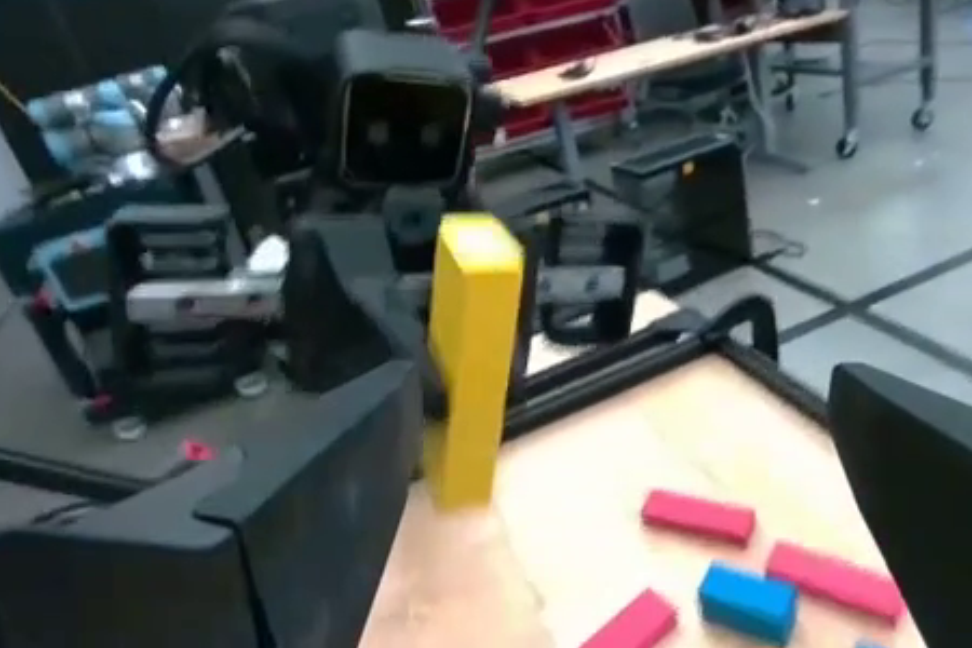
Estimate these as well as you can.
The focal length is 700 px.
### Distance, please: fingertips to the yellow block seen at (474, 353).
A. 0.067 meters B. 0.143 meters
A.

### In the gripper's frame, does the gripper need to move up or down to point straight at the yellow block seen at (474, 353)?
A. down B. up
A.

